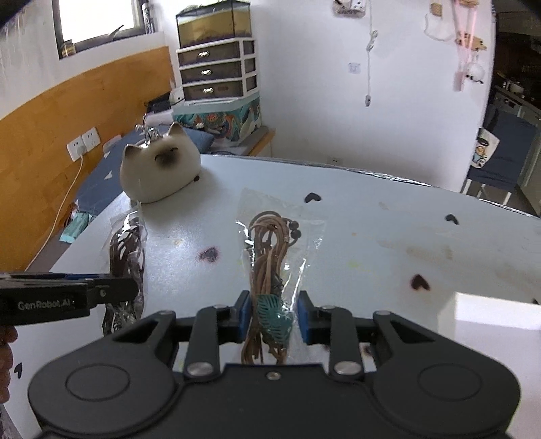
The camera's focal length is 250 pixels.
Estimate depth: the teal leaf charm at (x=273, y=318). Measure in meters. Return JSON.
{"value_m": 0.128}
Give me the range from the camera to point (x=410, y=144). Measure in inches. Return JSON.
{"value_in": 42.8}
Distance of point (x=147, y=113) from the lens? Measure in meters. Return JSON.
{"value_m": 1.101}
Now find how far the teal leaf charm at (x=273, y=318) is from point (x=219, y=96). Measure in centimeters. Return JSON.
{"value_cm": 114.1}
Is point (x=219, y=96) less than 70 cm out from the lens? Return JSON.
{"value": false}
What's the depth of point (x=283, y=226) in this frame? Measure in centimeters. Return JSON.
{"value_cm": 16.6}
